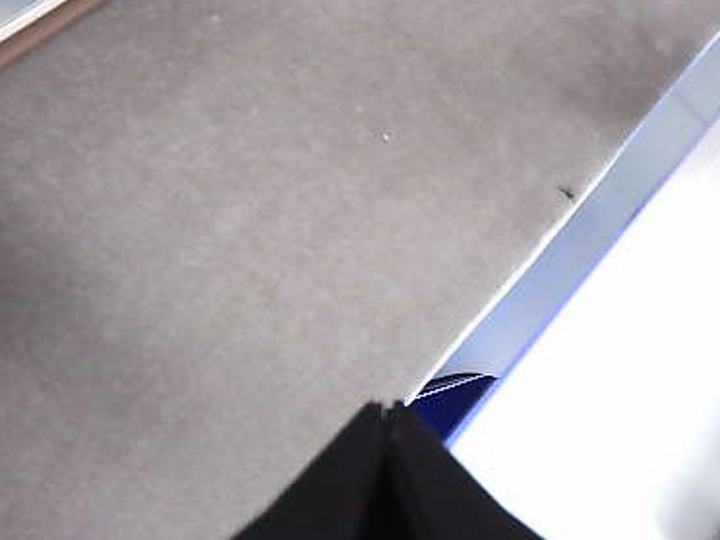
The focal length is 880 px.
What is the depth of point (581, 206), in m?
0.460
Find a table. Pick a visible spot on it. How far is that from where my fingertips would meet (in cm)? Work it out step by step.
Where the fingertips would meet: at (384, 430), depth ≈ 13.3 cm
Table: at (237, 175), depth ≈ 41.5 cm
Ahead = object depth − fingertip depth = 41.5 − 13.3 = 28.2 cm
Right of the fingertips ≈ -7.0 cm
Down from the fingertips ≈ -6.4 cm
Total distance = √(ahead² + right² + down²) = √(28.2² + (-7.0)² + (-6.4)²) = 29.8 cm
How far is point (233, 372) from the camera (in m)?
0.383
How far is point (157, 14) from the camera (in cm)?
43.3
